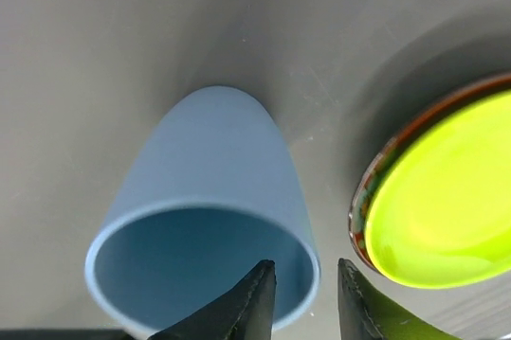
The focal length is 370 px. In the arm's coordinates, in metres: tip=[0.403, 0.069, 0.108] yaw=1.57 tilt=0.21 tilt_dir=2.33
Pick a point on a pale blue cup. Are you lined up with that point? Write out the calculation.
Pale blue cup: pixel (208, 205)
Where the gripper would land: (304, 267)
Offset right in the picture ≈ -0.029 m
Offset up in the picture ≈ 0.049 m
Picture right, in the arm's axes = (cos(yaw), sin(yaw)) = (cos(1.57), sin(1.57)) = (0.001, 1.000)
Picture up, in the arm's axes = (-sin(yaw), cos(yaw)) = (-1.000, 0.001)
Move = offset right × picture right + offset up × picture up = -0.029 × (0.001, 1.000) + 0.049 × (-1.000, 0.001) = (-0.049, -0.029) m
New position = tip + move = (0.403, 0.069) + (-0.049, -0.029) = (0.354, 0.040) m
Length of the move = √((-0.049)² + (-0.029)²) = 0.057 m
Lined up (within 0.02 m)? 0.057 ≥ 0.02, so no
